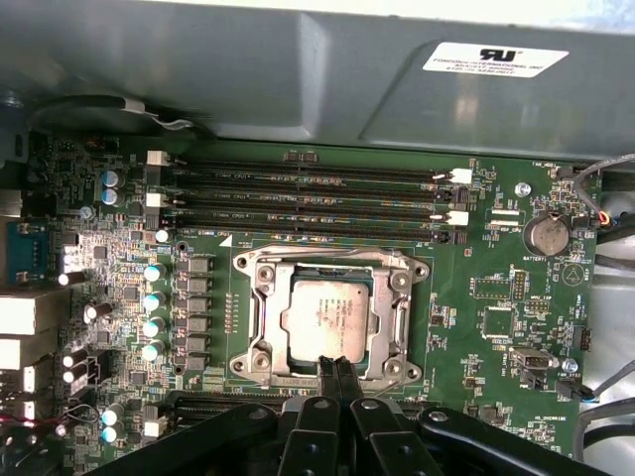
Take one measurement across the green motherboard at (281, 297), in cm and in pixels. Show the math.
Actual span ≈ 28.2 cm
Opposite edges: (74, 306), (589, 285)
Span in the image = √((589 - 74)² + (306 - 285)²) = 515 px
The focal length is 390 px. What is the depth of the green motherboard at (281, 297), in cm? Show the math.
Depth = focal length · actual span / span in the image = 390 · 28.2 / 515 = 21.4 cm
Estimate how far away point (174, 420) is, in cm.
20.1
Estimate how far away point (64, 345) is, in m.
0.21
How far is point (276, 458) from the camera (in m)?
0.10
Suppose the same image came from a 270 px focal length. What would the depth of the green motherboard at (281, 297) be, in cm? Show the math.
Depth = focal length · actual span / span in the image = 270 · 28.2 / 515 = 14.8 cm
